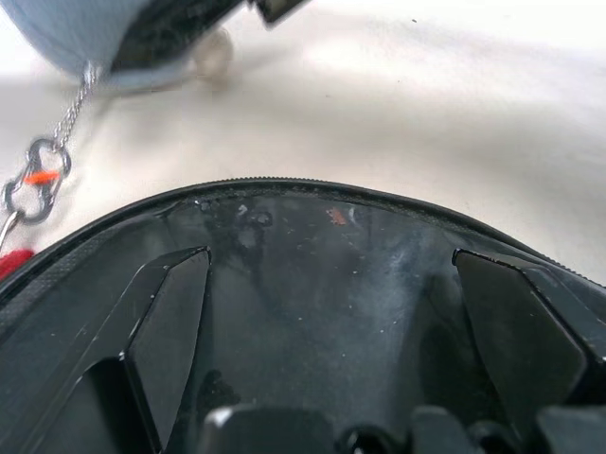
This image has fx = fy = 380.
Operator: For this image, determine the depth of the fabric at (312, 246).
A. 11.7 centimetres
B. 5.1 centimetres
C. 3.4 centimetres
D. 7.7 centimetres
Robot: A
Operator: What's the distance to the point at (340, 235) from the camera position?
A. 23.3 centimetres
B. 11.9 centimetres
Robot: B
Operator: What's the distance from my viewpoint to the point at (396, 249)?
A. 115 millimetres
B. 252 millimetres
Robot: A
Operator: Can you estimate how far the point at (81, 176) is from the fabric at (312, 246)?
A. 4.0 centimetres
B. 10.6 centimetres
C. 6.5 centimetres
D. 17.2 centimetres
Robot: B
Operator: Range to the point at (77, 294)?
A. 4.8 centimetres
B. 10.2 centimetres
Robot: B
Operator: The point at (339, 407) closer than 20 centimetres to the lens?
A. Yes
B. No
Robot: A
